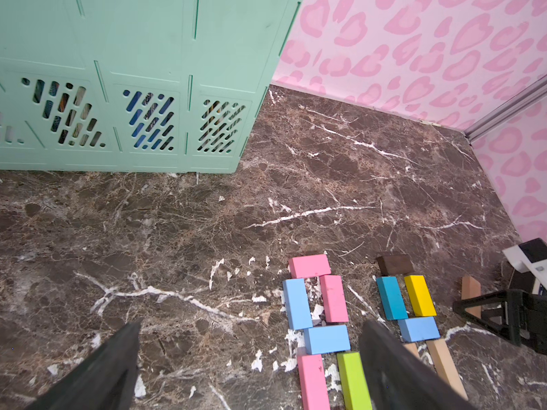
Of point (295, 87) and point (232, 21), the more distant from the viewpoint is point (295, 87).
In terms of distance to the camera, between point (345, 26) and point (306, 338) the larger belongs to point (345, 26).
Looking at point (137, 273) and point (334, 44), the camera sits closer to point (137, 273).
Relative to the camera, point (143, 338) sits at a depth of 10in.
The straight-line distance between point (295, 87) and point (143, 338) is 21in.
